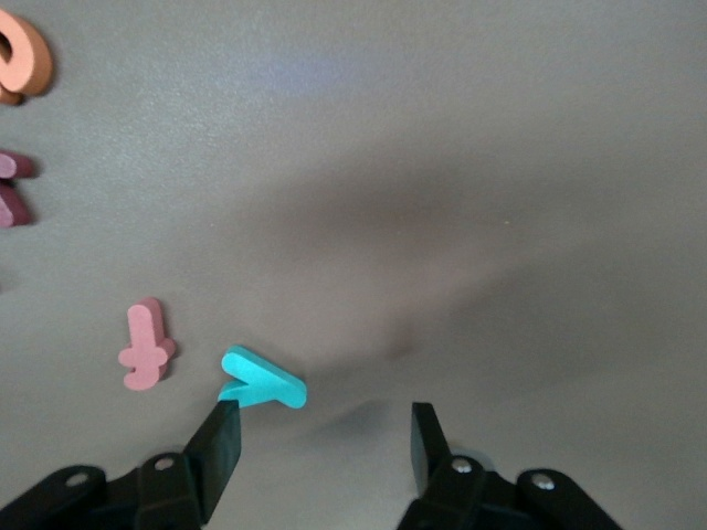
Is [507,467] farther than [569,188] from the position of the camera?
Yes

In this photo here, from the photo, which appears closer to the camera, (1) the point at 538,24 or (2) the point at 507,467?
(1) the point at 538,24

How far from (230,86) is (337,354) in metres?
0.10

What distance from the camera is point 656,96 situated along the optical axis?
0.491 ft

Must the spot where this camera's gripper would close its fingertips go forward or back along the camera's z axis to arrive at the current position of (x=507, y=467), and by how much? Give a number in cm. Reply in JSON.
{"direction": "forward", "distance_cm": 2.0}

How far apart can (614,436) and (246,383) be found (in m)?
0.16

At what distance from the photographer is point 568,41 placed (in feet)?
0.47

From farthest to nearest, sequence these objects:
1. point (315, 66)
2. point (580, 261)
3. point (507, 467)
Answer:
point (507, 467)
point (580, 261)
point (315, 66)

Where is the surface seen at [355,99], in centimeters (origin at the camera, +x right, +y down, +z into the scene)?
(0.0, -5.7, 14.4)

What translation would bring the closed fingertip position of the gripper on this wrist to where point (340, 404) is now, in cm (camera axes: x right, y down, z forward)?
(0.5, -0.4, 0.8)

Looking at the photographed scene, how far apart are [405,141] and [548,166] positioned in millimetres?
53

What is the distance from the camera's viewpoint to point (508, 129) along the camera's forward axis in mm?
150

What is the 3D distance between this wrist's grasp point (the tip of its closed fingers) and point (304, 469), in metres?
0.03

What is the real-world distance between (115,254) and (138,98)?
55 mm

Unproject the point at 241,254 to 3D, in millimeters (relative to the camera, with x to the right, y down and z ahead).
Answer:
(-42, -4, 155)

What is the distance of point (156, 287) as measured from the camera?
15.6 centimetres

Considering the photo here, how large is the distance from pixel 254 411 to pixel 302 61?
131mm

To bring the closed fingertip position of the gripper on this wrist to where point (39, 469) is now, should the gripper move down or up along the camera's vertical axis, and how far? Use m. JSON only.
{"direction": "down", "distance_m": 0.023}

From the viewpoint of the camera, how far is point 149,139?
0.473 ft

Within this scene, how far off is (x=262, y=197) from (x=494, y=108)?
8.7cm

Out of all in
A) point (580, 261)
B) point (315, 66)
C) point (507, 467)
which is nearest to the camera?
point (315, 66)

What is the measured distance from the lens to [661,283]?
16.7cm

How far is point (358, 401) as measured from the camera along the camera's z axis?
172mm

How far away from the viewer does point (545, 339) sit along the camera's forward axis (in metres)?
0.17

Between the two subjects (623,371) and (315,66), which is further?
(623,371)

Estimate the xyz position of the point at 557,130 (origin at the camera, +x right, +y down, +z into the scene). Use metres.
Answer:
(0.071, -0.048, 0.151)

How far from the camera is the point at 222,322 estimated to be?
0.16 metres
